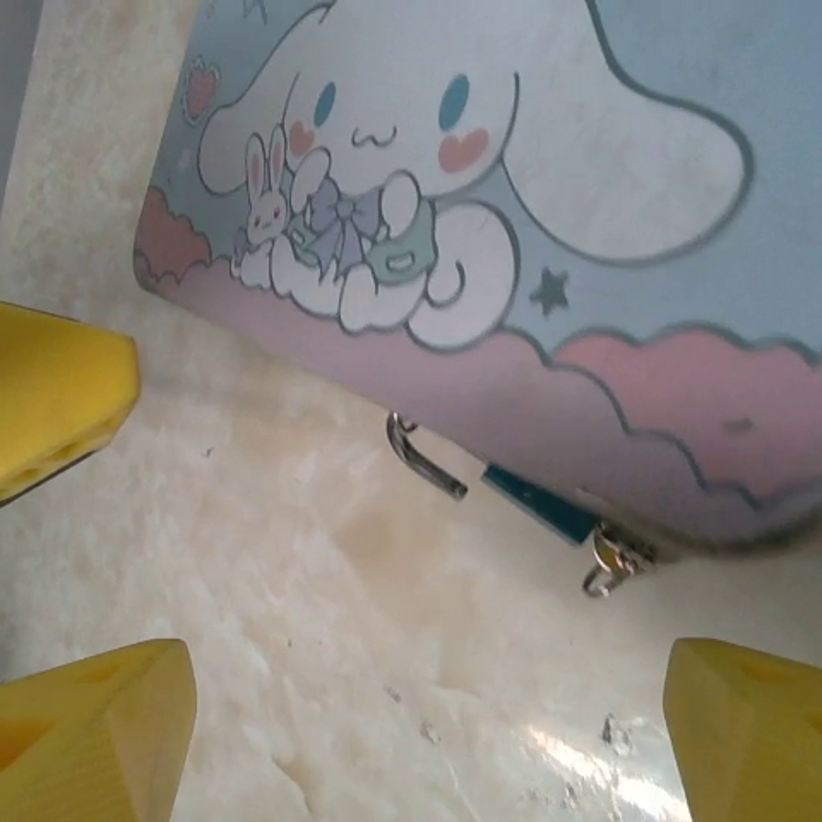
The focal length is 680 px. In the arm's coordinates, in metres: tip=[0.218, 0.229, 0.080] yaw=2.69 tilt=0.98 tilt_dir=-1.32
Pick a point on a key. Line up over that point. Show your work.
Key: pixel (615, 555)
Spot straight below the gripper: (657, 639)
Gap right in the image: about -0.007 m
Gap up in the image: about 0.018 m
Image right, in the arm's axes = (cos(yaw), sin(yaw)) = (cos(2.69), sin(2.69)) = (-0.900, 0.436)
Image up, in the arm's axes = (-sin(yaw), cos(yaw)) = (-0.436, -0.900)
Move = gap right * image right + gap up * image up = -0.007 * (-0.900, 0.436) + 0.018 * (-0.436, -0.900) = (-0.002, -0.019) m
New position = tip + move = (0.218, 0.229) + (-0.002, -0.019) = (0.216, 0.210) m
Distance to move = sqrt((-0.002)^2 + (-0.019)^2) = 0.019 m
Lined up before the move (within 0.02 m)? 0.019 < 0.02, so yes
